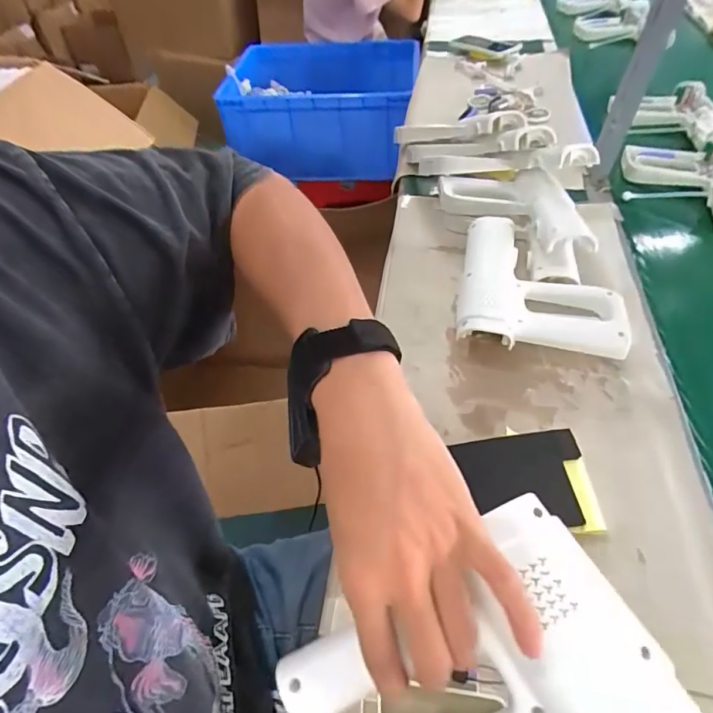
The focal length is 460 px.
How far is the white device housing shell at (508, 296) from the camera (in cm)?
56.3
